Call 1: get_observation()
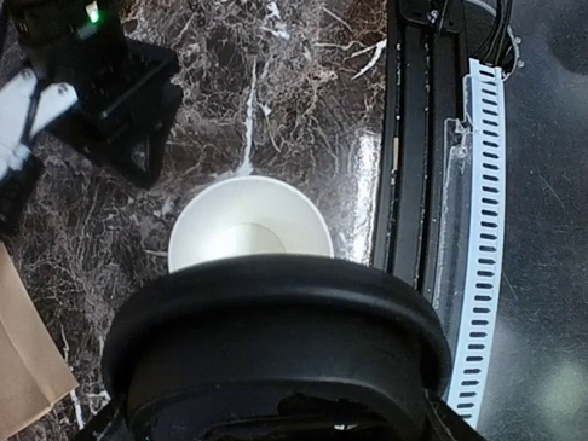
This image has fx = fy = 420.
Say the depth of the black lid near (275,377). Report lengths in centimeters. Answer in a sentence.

Relative to the camera, the black lid near (275,377) sits at a depth of 6.6 centimetres.

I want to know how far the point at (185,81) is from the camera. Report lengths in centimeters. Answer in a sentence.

The camera is separated from the point at (185,81) by 33.1 centimetres.

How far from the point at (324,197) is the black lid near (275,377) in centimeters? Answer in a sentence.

The point at (324,197) lies at a distance from the black lid near (275,377) of about 27.4 centimetres.

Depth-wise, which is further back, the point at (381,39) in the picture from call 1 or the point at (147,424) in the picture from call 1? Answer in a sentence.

In terms of distance to the camera, between the point at (381,39) in the picture from call 1 and the point at (147,424) in the picture from call 1 the larger belongs to the point at (381,39) in the picture from call 1.

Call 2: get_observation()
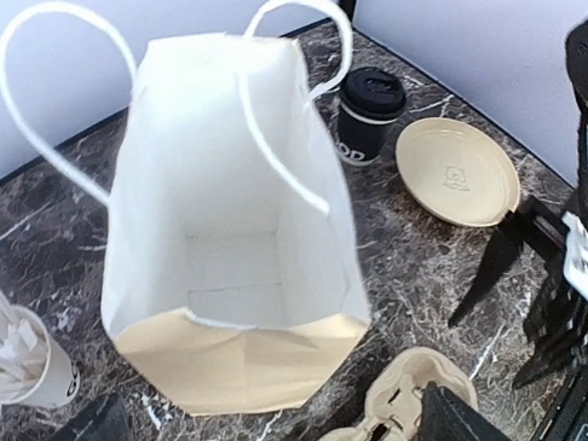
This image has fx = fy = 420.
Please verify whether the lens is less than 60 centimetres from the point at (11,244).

yes

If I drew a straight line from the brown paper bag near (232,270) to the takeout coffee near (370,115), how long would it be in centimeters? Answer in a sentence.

The real-world distance between the brown paper bag near (232,270) and the takeout coffee near (370,115) is approximately 24.2 centimetres.

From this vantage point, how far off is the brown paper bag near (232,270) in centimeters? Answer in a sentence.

The z-distance from the camera to the brown paper bag near (232,270) is 46.6 centimetres.

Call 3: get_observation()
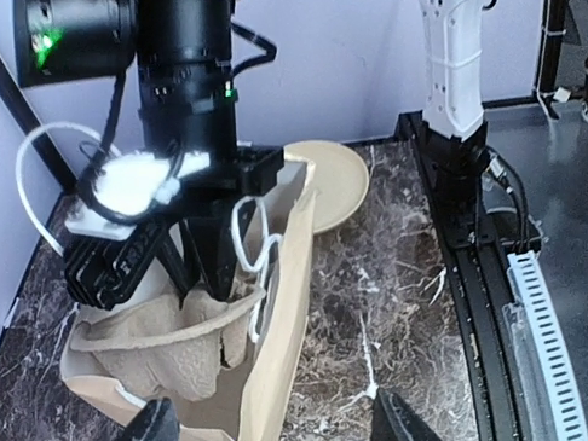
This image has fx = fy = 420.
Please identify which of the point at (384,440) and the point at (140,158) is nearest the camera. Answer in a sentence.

Of the point at (384,440) and the point at (140,158), the lower depth value goes to the point at (384,440).

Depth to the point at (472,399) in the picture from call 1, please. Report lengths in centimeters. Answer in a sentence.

From where the picture was taken, the point at (472,399) in the picture from call 1 is about 32.9 centimetres away.

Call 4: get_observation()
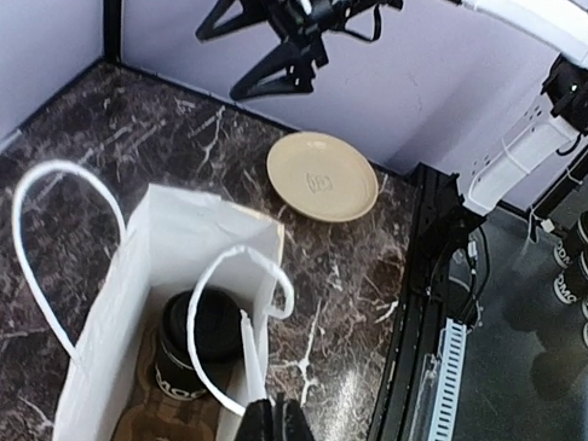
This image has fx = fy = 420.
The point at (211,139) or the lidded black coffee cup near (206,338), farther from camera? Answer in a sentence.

Seen from the camera, of the point at (211,139) and the lidded black coffee cup near (206,338) the further one is the point at (211,139).

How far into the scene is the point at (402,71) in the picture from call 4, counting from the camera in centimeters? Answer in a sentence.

Looking through the camera, the point at (402,71) in the picture from call 4 is about 70.2 centimetres away.

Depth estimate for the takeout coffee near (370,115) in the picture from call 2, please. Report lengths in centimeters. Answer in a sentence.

The camera's distance to the takeout coffee near (370,115) in the picture from call 2 comes out to 47.6 centimetres.

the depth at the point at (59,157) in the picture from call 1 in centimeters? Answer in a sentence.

Relative to the camera, the point at (59,157) in the picture from call 1 sits at a depth of 30.9 centimetres.

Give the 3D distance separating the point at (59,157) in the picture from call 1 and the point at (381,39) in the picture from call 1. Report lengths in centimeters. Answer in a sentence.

In the real scene, the point at (59,157) in the picture from call 1 and the point at (381,39) in the picture from call 1 are separated by 31.0 centimetres, point to point.

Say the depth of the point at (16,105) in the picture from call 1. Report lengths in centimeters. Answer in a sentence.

The point at (16,105) in the picture from call 1 lies at roughly 18.2 centimetres from the camera.

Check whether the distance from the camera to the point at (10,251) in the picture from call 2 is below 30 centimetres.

no

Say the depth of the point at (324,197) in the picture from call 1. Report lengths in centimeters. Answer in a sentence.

The point at (324,197) in the picture from call 1 sits 33.5 centimetres from the camera.

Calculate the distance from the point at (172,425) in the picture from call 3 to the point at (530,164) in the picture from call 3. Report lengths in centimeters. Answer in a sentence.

The actual distance between the point at (172,425) in the picture from call 3 and the point at (530,164) in the picture from call 3 is close to 67.1 centimetres.

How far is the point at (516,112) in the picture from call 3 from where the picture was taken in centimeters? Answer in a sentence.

The range from the camera to the point at (516,112) in the picture from call 3 is 68.1 centimetres.

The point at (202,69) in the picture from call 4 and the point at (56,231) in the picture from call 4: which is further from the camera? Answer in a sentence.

Ranking the point at (202,69) in the picture from call 4 and the point at (56,231) in the picture from call 4 by depth, the farther comes out as the point at (202,69) in the picture from call 4.

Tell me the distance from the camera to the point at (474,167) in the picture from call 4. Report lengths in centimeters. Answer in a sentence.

From the lens, the point at (474,167) in the picture from call 4 is about 54.8 centimetres away.

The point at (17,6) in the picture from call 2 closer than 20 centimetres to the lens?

no

